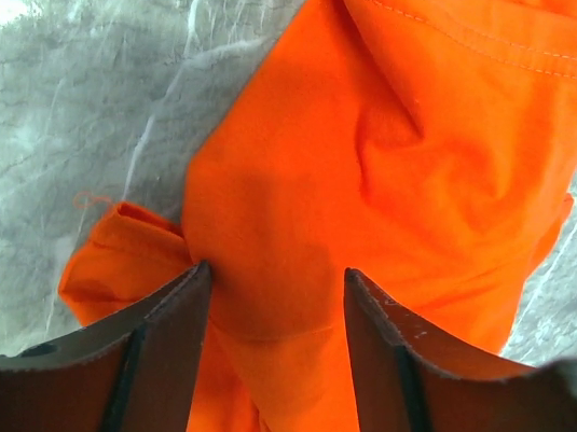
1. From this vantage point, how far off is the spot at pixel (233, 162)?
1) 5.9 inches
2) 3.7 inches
1
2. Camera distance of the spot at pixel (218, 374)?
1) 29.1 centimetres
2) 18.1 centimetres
2
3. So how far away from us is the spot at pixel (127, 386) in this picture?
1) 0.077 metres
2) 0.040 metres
1
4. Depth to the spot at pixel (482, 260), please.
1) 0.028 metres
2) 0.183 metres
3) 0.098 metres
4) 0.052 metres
2
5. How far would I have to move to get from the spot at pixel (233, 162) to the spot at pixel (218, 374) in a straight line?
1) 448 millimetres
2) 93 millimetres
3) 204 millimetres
2
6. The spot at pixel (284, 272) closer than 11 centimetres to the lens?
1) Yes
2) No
2
